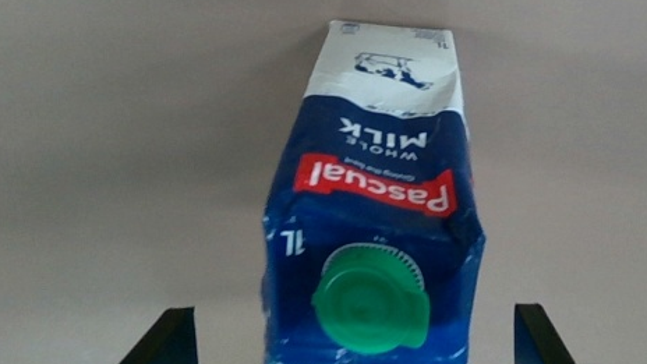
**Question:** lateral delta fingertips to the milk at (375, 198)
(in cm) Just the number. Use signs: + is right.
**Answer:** +0.6

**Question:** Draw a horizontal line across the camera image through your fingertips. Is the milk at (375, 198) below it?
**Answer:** no

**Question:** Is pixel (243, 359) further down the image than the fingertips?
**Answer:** yes

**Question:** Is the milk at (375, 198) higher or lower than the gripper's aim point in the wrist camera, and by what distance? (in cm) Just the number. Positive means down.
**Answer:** -3.1

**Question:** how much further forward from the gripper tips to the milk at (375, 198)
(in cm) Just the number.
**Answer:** 2.0

